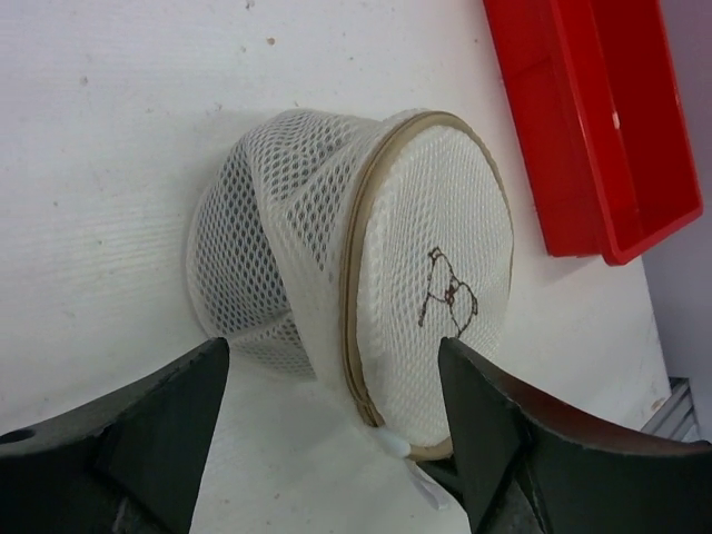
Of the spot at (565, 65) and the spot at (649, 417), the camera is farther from the spot at (649, 417).
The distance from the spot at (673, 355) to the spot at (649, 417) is 138 mm.
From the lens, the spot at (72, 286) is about 224 mm away.
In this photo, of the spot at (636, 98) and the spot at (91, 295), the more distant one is the spot at (636, 98).
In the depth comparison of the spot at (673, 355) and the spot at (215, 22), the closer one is the spot at (215, 22).
